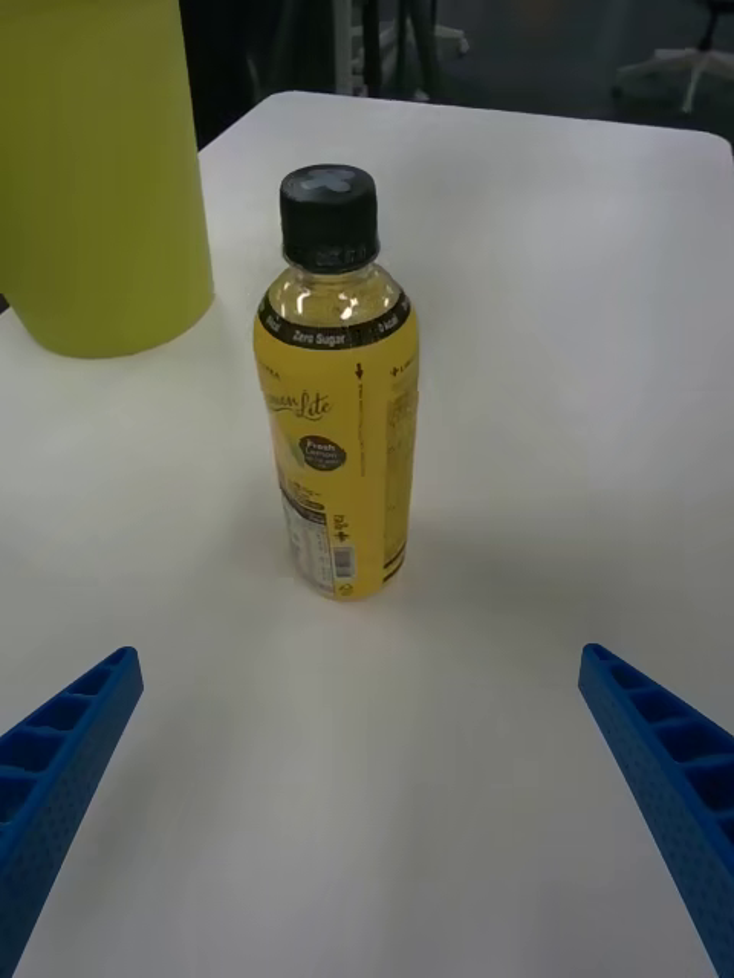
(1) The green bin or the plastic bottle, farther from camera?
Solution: The green bin.
